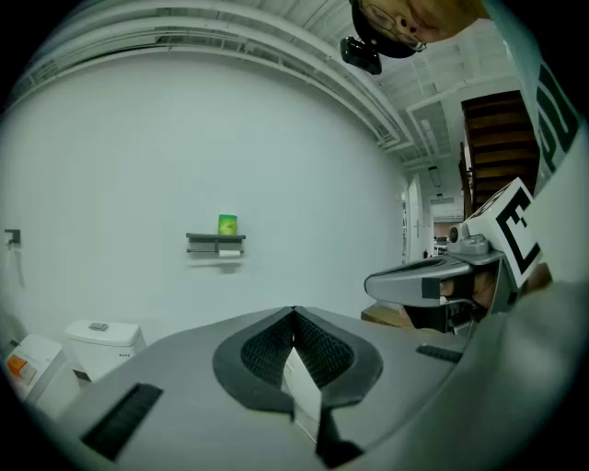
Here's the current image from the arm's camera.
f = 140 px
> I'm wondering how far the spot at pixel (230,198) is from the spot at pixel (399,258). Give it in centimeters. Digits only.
276.0
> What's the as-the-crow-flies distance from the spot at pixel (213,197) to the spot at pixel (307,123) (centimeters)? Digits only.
105.1
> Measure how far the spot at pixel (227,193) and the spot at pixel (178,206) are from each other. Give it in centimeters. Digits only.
28.0
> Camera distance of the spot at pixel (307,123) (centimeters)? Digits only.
105.8
